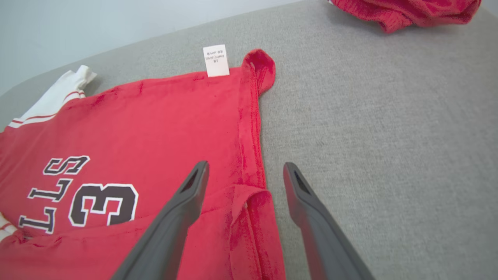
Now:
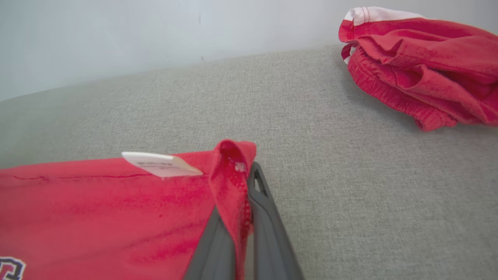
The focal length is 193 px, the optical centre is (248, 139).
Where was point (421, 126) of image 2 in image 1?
[385, 28]
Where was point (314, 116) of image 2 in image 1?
[305, 36]
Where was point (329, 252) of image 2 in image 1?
[319, 105]
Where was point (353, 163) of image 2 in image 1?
[335, 58]
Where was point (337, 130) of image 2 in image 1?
[323, 41]
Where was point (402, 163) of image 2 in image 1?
[372, 54]
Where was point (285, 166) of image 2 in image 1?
[284, 65]
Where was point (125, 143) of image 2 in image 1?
[157, 73]
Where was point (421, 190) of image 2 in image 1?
[385, 67]
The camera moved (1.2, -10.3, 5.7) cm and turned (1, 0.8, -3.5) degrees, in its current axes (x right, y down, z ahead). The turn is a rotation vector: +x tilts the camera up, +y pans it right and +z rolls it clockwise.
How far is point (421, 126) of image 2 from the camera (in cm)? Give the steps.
Same point in image 1: (385, 28)
Lens distortion: small
Without the rotation = (385, 28) rotated by (-1, -0.8, 3.5) degrees = (386, 42)
Parallax in y = 42 − 126 = -84 px
Pixels from centre = 42 − 139 = -97 px
Depth = (focal length × move down − pixels from centre × move ahead) ÷ parallax = (193 × (-10.3) − (-97) × 5.7) ÷ (-84) = (-1987.9 − (-552.9)) ÷ (-84) = -1435 ÷ (-84) = 17.1 cm
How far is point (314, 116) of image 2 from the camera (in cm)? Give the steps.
Same point in image 1: (305, 36)
Lens distortion: small
Without the rotation = (305, 36) rotated by (-1, -0.8, 3.5) degrees = (308, 44)
Parallax in y = 44 − 116 = -72 px
Pixels from centre = 44 − 139 = -95 px
Depth = (focal length × move down − pixels from centre × move ahead) ÷ parallax = (193 × (-10.3) − (-95) × 5.7) ÷ (-72) = (-1987.9 − (-541.5)) ÷ (-72) = -1446.4 ÷ (-72) = 20.1 cm
